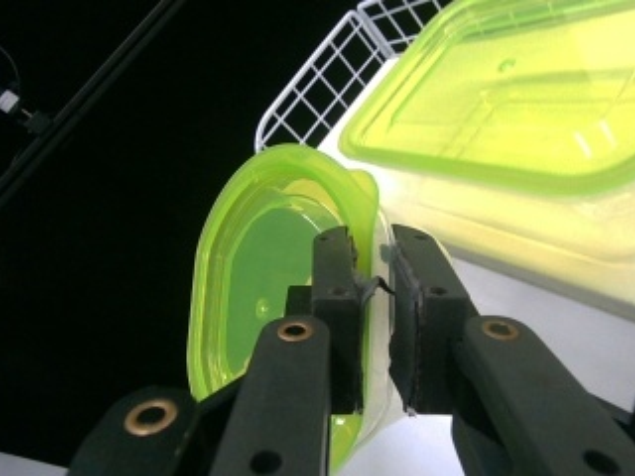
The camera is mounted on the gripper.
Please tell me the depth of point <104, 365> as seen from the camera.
Roughly 1.166 m
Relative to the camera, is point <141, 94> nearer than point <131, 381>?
Yes
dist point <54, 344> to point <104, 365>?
Roughly 0.136 m
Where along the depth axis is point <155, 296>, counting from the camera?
Roughly 1.184 m
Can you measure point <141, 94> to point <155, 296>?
Roughly 0.523 m
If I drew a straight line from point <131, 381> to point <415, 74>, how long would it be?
Roughly 1.232 m
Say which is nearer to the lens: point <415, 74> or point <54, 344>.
Point <415, 74>
